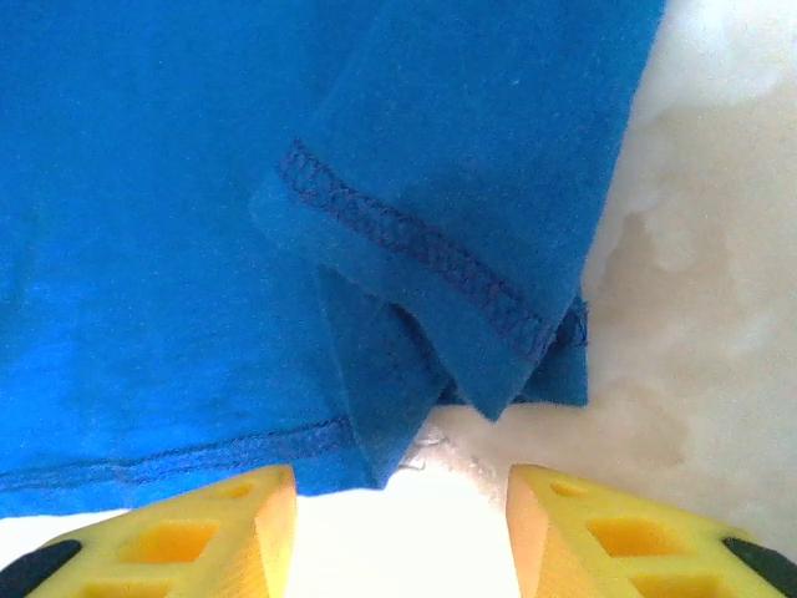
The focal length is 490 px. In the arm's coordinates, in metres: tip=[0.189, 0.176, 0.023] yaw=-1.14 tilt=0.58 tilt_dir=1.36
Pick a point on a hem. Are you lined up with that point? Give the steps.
Hem: pixel (486, 299)
Where the gripper would land: (430, 461)
Offset right in the picture ≈ 0.016 m
Offset up in the picture ≈ 0.037 m
Picture right, in the arm's axes = (cos(yaw), sin(yaw)) = (cos(-1.14), sin(-1.14)) = (0.418, -0.909)
Picture up, in the arm's axes = (-sin(yaw), cos(yaw)) = (0.909, 0.418)
Move = offset right × picture right + offset up × picture up = 0.016 × (0.418, -0.909) + 0.037 × (0.909, 0.418) = (0.040, 0.001) m
Target = tip + move = (0.189, 0.176) + (0.040, 0.001) = (0.229, 0.177) m
Length of the move = √(0.040² + 0.001²) = 0.040 m
Lined up (within 0.02 m)? 0.040 ≥ 0.02, so no
